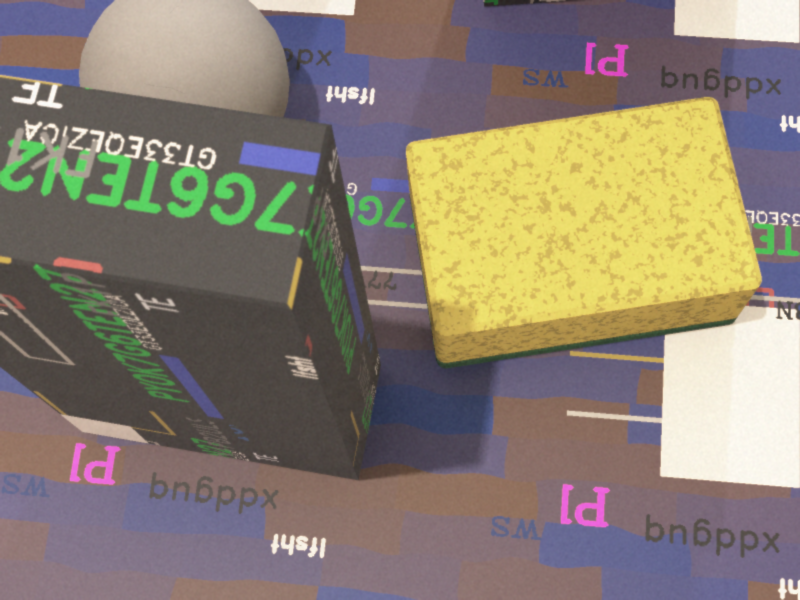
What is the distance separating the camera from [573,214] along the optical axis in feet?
1.294

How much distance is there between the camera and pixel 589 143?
15.80 inches

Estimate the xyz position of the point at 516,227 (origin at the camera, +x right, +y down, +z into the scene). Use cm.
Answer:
(3.5, -2.2, 39.4)

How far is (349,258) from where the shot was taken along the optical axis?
1.013ft

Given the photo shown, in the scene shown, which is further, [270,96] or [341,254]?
[270,96]

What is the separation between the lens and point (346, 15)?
0.464m

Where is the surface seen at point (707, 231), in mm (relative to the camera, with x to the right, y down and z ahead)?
(92, -21, 391)

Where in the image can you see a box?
[184, 276]

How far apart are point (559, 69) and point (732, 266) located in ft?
0.348

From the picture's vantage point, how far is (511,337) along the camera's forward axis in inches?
15.67

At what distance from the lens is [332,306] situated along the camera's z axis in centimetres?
29.4

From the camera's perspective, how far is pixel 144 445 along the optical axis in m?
0.418

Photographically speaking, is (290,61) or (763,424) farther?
(290,61)

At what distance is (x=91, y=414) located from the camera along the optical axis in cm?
38.6

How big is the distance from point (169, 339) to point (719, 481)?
0.662 ft

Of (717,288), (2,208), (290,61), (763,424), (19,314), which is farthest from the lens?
(290,61)

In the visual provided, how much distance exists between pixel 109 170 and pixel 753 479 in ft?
0.794

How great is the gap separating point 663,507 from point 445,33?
7.09 inches
